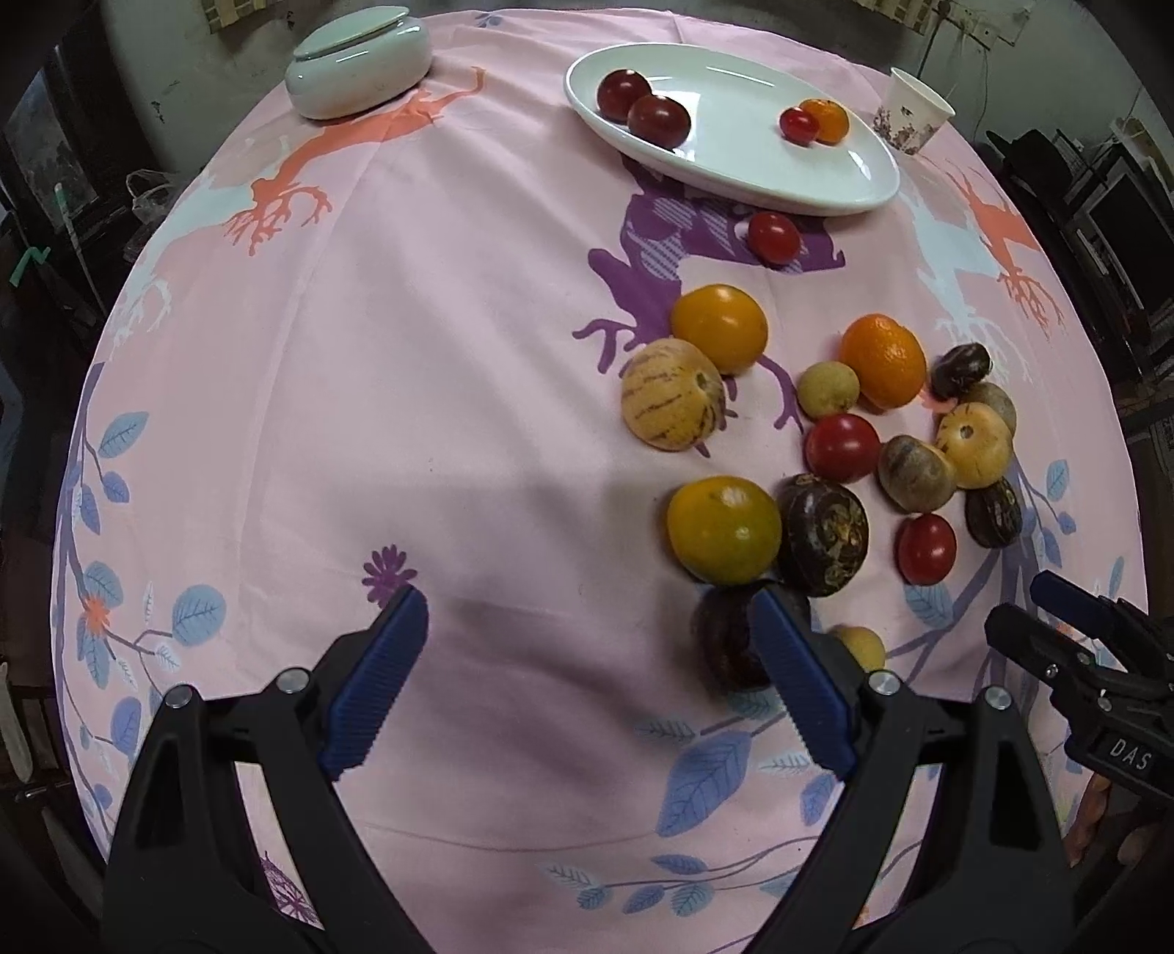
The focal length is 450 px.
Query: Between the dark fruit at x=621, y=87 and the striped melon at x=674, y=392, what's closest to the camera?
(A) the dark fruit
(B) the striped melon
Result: B
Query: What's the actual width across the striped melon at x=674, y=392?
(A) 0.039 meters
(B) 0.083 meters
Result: A
